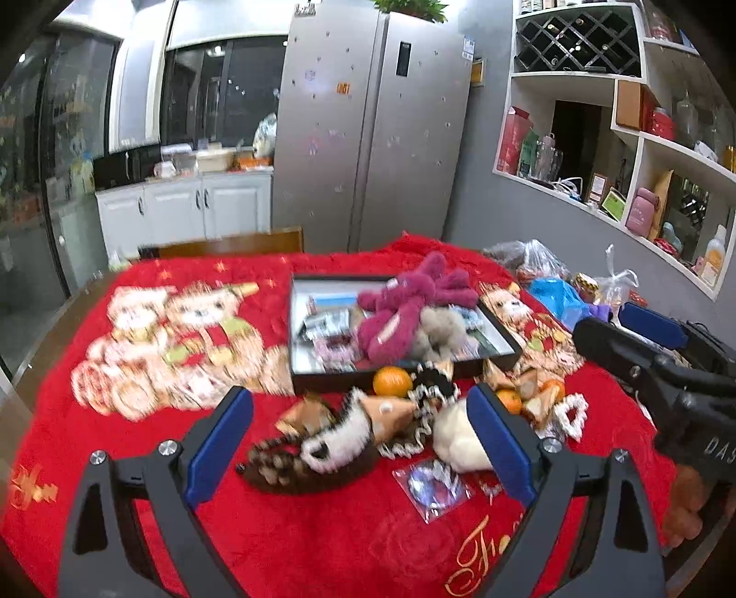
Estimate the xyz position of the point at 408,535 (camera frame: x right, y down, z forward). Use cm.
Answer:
(4.1, 19.3, 18.0)

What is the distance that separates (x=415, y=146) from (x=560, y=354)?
3.781ft

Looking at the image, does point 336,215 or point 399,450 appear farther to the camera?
point 336,215

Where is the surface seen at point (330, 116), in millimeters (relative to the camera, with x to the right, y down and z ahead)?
(-132, -841, 1032)

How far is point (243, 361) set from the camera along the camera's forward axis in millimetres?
329

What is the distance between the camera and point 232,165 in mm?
1568

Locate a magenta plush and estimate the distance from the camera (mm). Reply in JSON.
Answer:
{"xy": [396, 318], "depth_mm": 343}

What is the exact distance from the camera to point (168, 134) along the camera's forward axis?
1490 mm

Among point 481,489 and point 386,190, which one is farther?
point 386,190

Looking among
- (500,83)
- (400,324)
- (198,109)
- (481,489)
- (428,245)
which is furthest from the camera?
(198,109)

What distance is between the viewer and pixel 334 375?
0.951 feet

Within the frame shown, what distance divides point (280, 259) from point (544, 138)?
120.0 centimetres

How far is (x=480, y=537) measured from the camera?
0.174 m

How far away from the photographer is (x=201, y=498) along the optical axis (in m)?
0.058

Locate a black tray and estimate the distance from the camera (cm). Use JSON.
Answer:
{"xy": [322, 384], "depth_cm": 29.5}

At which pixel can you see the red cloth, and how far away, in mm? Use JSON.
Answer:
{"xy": [136, 434], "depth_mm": 208}

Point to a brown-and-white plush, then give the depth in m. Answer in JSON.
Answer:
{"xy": [322, 442], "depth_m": 0.185}

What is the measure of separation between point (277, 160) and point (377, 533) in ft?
4.304

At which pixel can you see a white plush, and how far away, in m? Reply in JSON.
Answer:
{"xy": [456, 437], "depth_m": 0.227}

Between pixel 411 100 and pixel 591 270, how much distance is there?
1.038 m

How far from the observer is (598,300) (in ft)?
1.602

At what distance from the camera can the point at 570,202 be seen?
71.2 centimetres
